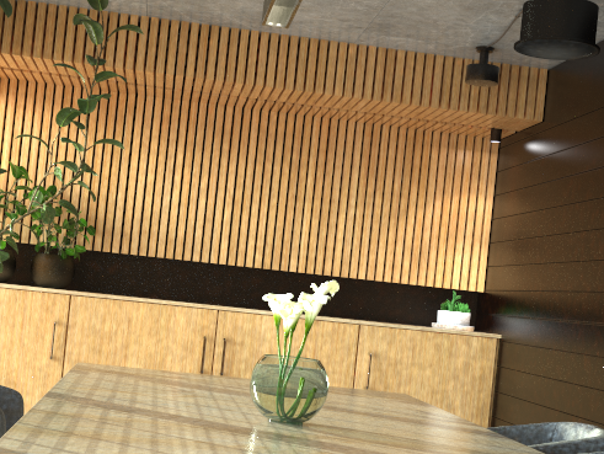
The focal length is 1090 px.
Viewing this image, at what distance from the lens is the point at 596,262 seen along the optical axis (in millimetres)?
7645

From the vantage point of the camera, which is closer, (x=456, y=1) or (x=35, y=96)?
(x=456, y=1)

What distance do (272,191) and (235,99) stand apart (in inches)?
36.9

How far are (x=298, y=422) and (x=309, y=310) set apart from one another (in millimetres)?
413

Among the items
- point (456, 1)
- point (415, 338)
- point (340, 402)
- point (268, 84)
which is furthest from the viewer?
point (415, 338)

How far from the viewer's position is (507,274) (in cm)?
952

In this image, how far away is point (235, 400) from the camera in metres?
4.65

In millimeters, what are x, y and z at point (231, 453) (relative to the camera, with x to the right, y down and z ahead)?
(-200, 646, 3081)

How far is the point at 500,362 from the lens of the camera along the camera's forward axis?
943 cm

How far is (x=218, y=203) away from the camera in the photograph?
32.3 feet

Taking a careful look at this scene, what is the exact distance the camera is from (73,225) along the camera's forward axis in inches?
367

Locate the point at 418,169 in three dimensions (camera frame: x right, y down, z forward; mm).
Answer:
(1073, -528, 10101)

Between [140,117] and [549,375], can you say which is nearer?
[549,375]

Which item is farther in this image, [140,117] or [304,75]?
[140,117]

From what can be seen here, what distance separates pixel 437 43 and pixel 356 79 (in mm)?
714

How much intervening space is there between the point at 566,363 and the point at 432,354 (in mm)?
1671

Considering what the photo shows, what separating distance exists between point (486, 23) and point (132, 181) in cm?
352

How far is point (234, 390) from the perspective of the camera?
5116 millimetres

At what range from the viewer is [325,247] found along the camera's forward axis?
33.3 ft

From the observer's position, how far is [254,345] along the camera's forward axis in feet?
30.2

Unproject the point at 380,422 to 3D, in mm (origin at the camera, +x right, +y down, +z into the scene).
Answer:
(317, 788, 4363)

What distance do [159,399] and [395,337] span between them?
5199 millimetres

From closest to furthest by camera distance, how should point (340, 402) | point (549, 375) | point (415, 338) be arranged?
point (340, 402) → point (549, 375) → point (415, 338)
